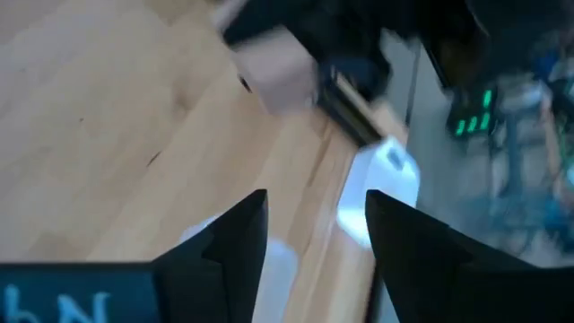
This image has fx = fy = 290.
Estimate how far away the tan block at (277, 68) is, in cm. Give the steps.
True size: about 4.2 cm
Opposite edges: (263, 34), (295, 110)
Size in pixels = sqrt((295 - 263)^2 + (110 - 34)^2) = 82 px
Depth = focal length * true size / size in pixels = 290 * 4.2 / 82 = 14.9 cm
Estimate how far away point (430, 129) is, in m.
3.10
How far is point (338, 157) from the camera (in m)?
0.62
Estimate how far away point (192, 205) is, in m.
0.39
